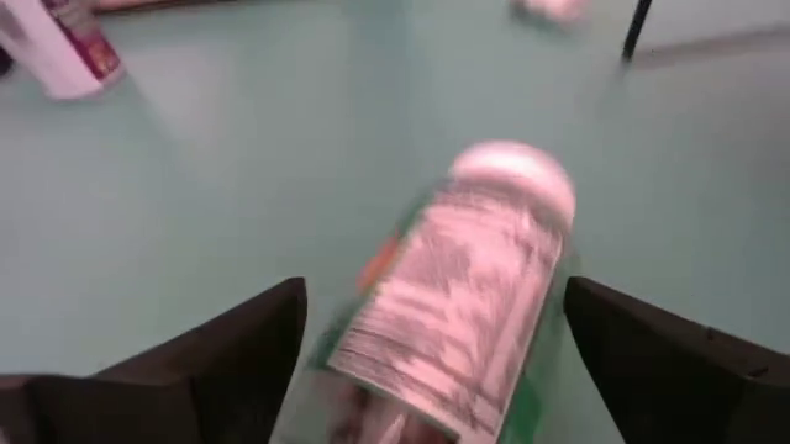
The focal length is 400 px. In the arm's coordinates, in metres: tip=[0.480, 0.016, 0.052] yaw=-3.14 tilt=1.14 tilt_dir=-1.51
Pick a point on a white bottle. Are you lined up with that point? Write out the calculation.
White bottle: at (53, 38)
Going straight down, the gripper lands at: (434, 293)
Offset right in the image: about -0.263 m
Offset up in the image: about 0.238 m
Image right, in the arm's axes = (cos(yaw), sin(yaw)) = (cos(-3.14), sin(-3.14)) = (-1.000, -0.002)
Image up, in the arm's axes = (-sin(yaw), cos(yaw)) = (0.002, -1.000)
Move = offset right * image right + offset up * image up = -0.263 * (-1.000, -0.002) + 0.238 * (0.002, -1.000) = (0.263, -0.237) m
Target = tip + move = (0.480, 0.016) + (0.263, -0.237) = (0.743, -0.221) m
Distance to move = sqrt(0.263^2 + (-0.237)^2) = 0.354 m
Lined up (within 0.02 m)? 0.354 >= 0.02, so no
